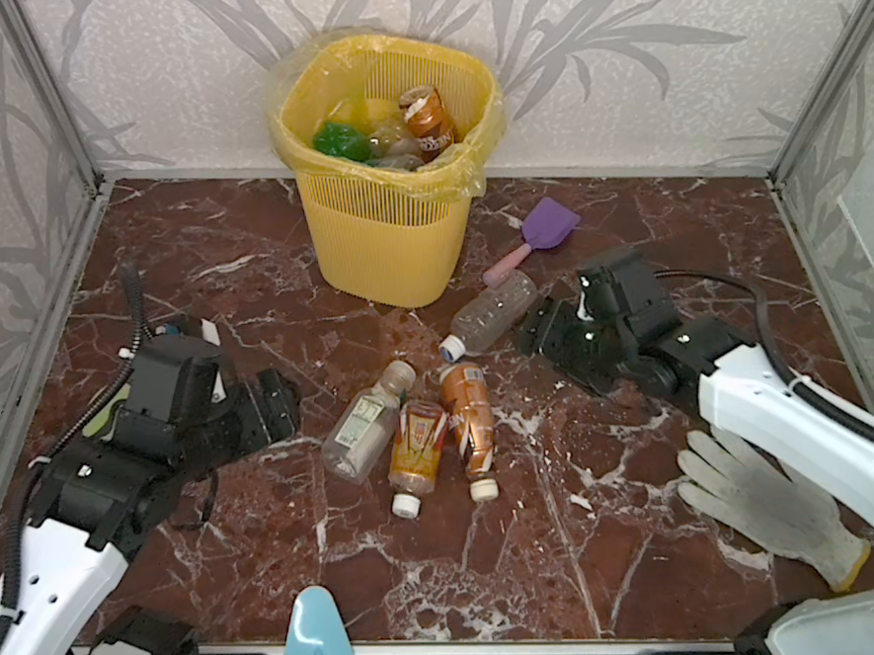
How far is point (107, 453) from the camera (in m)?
0.529
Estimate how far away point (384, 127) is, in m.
1.028
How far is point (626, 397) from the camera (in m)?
0.978
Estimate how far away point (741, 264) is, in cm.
112.5
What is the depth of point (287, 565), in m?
0.837
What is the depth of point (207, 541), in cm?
85.3
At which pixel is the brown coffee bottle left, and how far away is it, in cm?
(465, 391), 92.0 cm
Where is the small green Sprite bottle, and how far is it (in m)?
(343, 139), 1.002 m
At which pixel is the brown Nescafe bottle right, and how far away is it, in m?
(431, 124), 1.009 m
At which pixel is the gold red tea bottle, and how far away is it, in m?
(418, 437), 0.880 m
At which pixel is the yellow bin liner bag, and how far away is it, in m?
(315, 72), 0.961 m
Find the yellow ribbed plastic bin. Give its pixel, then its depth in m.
(394, 226), 0.903 m
